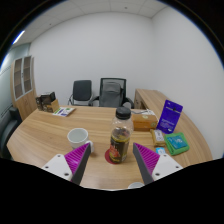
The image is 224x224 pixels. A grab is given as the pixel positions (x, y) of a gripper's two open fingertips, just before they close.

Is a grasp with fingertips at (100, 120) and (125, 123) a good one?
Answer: No

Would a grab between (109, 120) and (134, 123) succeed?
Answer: Yes

